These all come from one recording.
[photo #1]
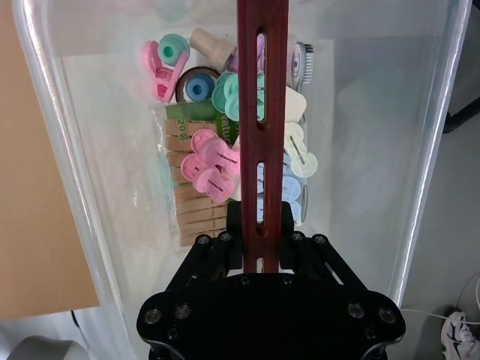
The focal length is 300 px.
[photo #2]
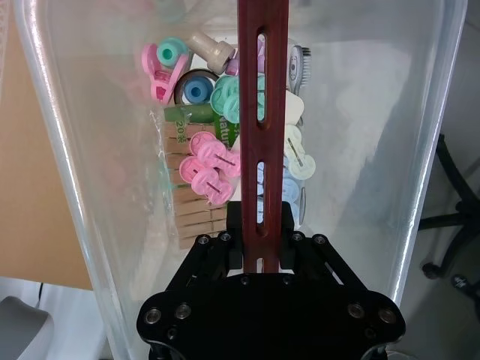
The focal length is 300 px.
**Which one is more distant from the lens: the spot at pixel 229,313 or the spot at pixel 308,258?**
the spot at pixel 308,258

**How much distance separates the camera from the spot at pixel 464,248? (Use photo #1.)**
1162 mm

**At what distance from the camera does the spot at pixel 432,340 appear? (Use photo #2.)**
1435 mm

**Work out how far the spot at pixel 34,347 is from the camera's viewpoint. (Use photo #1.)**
484 mm

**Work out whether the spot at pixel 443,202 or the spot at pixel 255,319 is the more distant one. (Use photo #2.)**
the spot at pixel 443,202

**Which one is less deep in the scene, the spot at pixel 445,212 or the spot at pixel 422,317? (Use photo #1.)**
the spot at pixel 445,212

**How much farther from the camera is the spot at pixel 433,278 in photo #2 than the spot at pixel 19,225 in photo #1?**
827 mm

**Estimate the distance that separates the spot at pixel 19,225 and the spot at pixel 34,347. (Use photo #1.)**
232 mm

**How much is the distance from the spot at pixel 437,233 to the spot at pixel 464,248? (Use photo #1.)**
163 mm

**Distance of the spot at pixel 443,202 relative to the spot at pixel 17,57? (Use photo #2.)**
1335 mm

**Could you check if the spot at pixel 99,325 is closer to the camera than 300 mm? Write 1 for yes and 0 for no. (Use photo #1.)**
0

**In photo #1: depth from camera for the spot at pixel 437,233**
1118 mm

